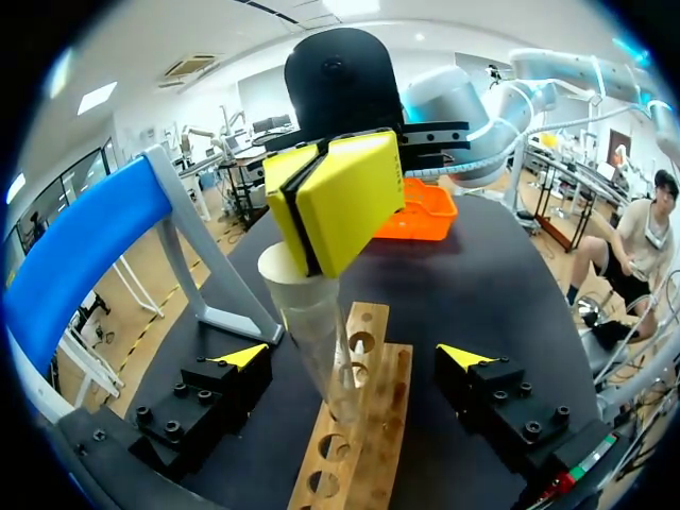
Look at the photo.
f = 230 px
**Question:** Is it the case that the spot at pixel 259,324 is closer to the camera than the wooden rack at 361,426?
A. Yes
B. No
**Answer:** B

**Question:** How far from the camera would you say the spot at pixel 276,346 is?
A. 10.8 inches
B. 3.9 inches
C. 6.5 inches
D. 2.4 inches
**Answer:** A

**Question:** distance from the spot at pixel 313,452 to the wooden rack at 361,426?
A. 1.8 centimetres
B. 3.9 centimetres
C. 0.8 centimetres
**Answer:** B

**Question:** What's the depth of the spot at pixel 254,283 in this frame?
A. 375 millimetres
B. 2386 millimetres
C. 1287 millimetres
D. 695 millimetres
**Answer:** A

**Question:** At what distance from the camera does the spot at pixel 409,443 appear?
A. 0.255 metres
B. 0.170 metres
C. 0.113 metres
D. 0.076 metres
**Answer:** B

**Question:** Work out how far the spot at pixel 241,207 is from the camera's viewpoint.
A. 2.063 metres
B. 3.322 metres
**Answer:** A

